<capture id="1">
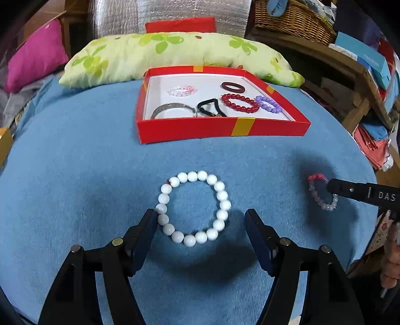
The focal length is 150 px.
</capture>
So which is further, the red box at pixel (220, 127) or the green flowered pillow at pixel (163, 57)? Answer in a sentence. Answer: Comparing the red box at pixel (220, 127) with the green flowered pillow at pixel (163, 57), the object at greater depth is the green flowered pillow.
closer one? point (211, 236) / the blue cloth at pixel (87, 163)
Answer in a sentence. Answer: In the comparison between point (211, 236) and the blue cloth at pixel (87, 163), the closer to the camera is point (211, 236).
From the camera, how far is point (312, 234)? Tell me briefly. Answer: Point (312, 234) sits 0.119m from the camera.
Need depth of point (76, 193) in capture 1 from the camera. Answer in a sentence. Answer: The distance from the camera to point (76, 193) in capture 1 is 0.123m.
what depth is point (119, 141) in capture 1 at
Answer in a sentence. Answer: Seen from the camera, point (119, 141) in capture 1 lies at a depth of 0.173m.
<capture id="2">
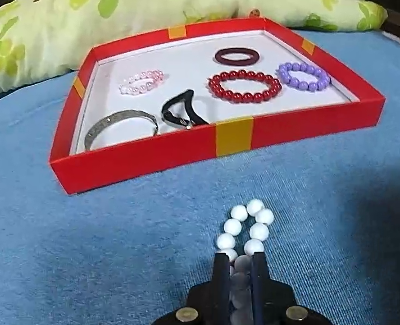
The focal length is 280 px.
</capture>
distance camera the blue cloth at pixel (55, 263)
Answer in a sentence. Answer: The range from the camera to the blue cloth at pixel (55, 263) is 0.147m.
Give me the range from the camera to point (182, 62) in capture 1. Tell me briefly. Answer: Point (182, 62) in capture 1 lies at roughly 0.323m from the camera.
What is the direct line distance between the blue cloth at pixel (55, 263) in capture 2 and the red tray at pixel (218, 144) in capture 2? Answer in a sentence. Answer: The estimated distance from the red tray at pixel (218, 144) in capture 2 to the blue cloth at pixel (55, 263) in capture 2 is 0.132m.
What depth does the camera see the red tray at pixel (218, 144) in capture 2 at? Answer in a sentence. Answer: The picture puts the red tray at pixel (218, 144) in capture 2 at a depth of 0.186m.
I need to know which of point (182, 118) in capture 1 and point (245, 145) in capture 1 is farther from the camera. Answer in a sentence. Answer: Of point (182, 118) in capture 1 and point (245, 145) in capture 1, the one sitting further away is point (245, 145) in capture 1.
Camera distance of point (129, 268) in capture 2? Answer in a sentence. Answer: In camera coordinates, point (129, 268) in capture 2 has a depth of 0.141m.
